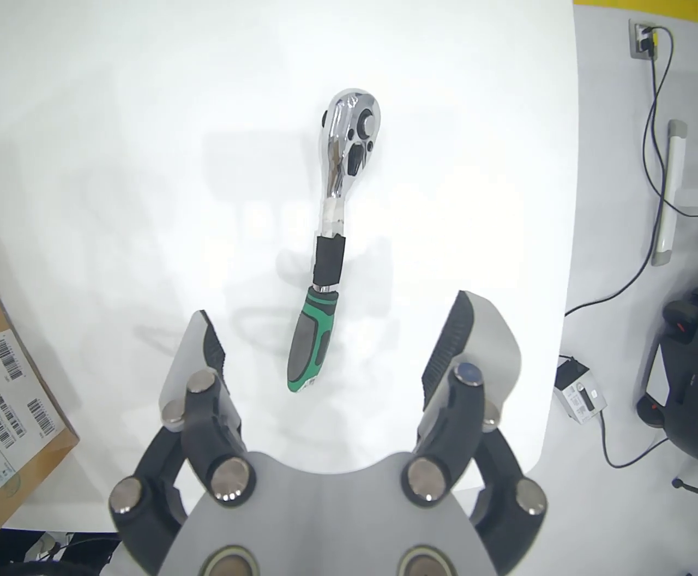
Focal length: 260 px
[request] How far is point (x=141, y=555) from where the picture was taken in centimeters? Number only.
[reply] 5.7
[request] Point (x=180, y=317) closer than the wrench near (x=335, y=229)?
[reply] No
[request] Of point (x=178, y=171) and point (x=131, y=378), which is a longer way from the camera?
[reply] point (x=131, y=378)
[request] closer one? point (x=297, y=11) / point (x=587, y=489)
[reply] point (x=297, y=11)
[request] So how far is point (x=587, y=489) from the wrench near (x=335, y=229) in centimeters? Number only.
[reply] 174.1
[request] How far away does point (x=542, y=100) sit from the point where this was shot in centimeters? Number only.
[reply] 16.7
